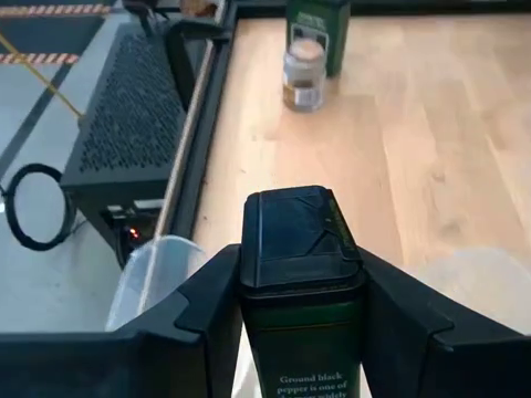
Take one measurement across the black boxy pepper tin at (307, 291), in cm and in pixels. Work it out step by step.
Physical size: about 2.9 cm
Opposite edges: (239, 291), (365, 291)
Apparent size = 365 - 239 = 126 px
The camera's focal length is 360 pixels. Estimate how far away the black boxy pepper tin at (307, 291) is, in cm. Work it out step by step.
Depth = focal length * physical size / apparent size = 360 * 2.9 / 126 = 8.3 cm
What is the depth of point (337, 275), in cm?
8.2
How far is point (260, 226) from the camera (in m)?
0.100
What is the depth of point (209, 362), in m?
0.056
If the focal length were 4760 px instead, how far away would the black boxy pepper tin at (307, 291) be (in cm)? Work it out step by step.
Depth = focal length * physical size / apparent size = 4760 * 2.9 / 126 = 109.6 cm
